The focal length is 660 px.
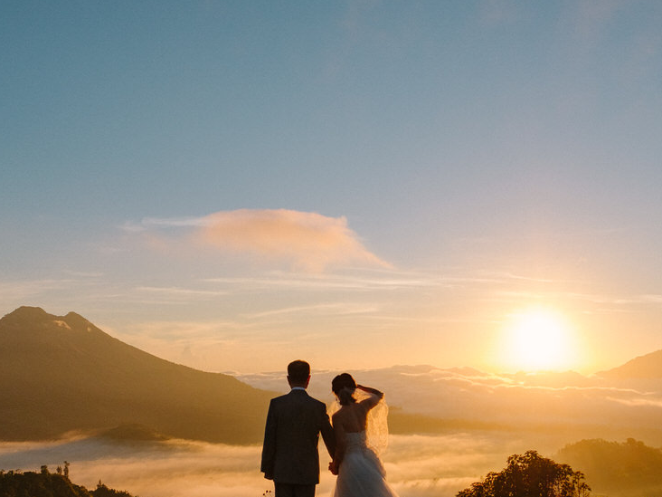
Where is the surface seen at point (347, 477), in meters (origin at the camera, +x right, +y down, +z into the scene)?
(0.19, 2.71, 7.62)

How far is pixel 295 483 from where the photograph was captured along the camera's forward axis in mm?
7198

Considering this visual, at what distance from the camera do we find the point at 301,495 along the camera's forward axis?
23.8 ft

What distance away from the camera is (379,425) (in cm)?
839

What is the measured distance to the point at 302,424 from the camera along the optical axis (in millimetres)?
7376

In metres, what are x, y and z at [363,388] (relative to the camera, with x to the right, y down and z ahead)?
(0.40, 1.79, 8.17)

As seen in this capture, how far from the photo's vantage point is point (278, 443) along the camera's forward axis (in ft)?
24.0

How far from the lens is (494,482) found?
88.5 feet

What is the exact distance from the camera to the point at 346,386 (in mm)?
7849

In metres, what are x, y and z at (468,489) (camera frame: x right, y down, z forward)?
(5.83, 10.41, 27.95)

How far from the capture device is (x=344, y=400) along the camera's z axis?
791 cm

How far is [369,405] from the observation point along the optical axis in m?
7.97
